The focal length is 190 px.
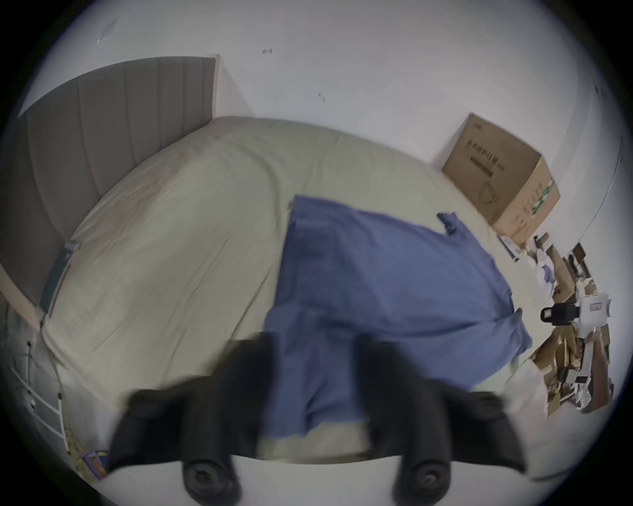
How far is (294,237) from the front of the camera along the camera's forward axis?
29.2cm

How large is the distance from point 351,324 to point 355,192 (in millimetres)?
352

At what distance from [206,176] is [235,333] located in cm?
35.6

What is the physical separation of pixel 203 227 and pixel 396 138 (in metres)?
1.15

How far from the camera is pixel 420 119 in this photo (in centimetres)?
81.9

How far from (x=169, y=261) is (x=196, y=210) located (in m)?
0.11

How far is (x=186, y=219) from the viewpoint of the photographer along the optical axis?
26.7cm

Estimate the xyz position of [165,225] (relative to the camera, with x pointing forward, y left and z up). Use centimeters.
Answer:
(24.9, 25.5, 4.8)

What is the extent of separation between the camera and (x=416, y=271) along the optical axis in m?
0.31

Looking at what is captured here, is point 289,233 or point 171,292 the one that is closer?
point 171,292

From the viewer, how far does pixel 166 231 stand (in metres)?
0.24

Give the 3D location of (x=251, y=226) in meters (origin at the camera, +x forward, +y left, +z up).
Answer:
(0.289, 0.106, 0.044)

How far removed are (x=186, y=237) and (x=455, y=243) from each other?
23.39 inches

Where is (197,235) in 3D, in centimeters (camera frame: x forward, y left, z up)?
(25.3, 18.6, 2.9)

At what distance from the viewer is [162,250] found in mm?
219

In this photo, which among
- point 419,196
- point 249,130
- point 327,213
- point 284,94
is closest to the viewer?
point 327,213

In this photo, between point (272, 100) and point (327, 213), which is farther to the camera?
point (272, 100)

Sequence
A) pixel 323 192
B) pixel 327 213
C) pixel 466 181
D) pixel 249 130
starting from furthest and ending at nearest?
pixel 466 181
pixel 249 130
pixel 323 192
pixel 327 213

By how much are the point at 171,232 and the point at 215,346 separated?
7.81 inches

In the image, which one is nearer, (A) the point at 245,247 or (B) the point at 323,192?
(A) the point at 245,247

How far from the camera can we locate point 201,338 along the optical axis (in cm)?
16.8

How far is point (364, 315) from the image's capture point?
188mm

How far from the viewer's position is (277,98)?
2.504ft
